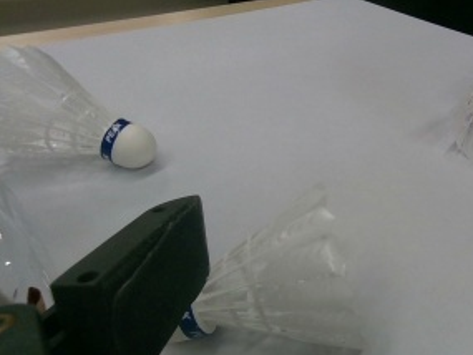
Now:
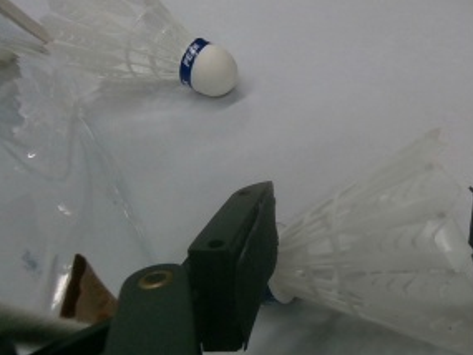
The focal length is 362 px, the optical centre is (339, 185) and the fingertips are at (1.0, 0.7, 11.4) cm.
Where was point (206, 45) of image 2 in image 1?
[128, 124]
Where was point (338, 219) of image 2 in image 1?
[250, 253]
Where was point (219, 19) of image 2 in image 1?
[138, 102]
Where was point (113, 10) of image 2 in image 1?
[37, 94]
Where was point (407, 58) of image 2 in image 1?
[303, 136]
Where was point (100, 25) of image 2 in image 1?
[22, 106]
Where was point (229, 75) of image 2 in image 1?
[149, 150]
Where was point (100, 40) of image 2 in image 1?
[20, 119]
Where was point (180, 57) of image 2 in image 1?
[101, 134]
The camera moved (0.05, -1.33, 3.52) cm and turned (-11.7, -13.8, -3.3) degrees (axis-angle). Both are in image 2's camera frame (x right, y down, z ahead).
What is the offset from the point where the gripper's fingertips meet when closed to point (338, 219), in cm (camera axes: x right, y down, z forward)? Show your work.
In image 1: (250, 253)
Lens distortion: small
Corrected for the turn = (250, 253) rotated by (11.7, 13.8, 3.3) degrees = (338, 175)
Parallax in y = 175 - 219 = -44 px
Pixels from centre = 175 - 185 = -10 px
Depth = (focal length * move down - pixels from centre * move ahead) / parallax = (362 * (-1.33) - (-10) * 3.52) / (-44) = (-481.46 - (-35.2)) / (-44) = -446.26 / (-44) = 10.1 cm
Right of the camera = (x - centre x) * depth / focal length = (338 - 339) * 10.1 / 362 = 0.0 cm
Down from the camera = (y - centre y) * depth / focal length = (219 - 185) * 10.1 / 362 = 0.9 cm
From the fingertips = (right, down, depth) - fingertips = (0.0, 0.9, 10.1) - (1.0, 0.7, 11.4) = (-1.0, 0.2, -1.3) cm
Would closing now pinch that exact spot? yes
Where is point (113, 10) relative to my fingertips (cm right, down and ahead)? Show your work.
In image 1: (37, 94)
Lens distortion: small
Corrected for the turn = (37, 94) rotated by (11.7, 13.8, 3.3) degrees = (154, 17)
Parallax in x = 154 - 113 = 41 px
Pixels from centre = 154 - 339 = -185 px
Depth = (focal length * move right - pixels from centre * move ahead) / parallax = (362 * 0.05 - (-185) * 3.52) / 41 = (18.1 - (-651.2)) / 41 = 669.3 / 41 = 16.3 cm
Right of the camera ~ -10.3 cm
Down from the camera ~ -8.0 cm
From the fingertips = (right, down, depth) - fingertips = (-10.3, -8.0, 16.3) - (1.0, 0.7, 11.4) = (-11.3, -8.7, 4.9) cm
Would closing now pinch that exact spot? no
